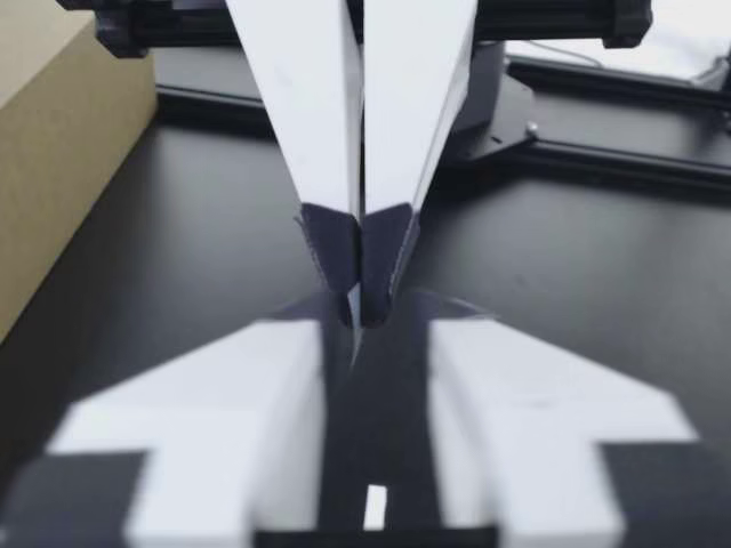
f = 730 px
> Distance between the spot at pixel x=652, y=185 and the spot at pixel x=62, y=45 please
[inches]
About 17.8 inches
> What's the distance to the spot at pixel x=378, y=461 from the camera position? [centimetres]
About 37.7 centimetres
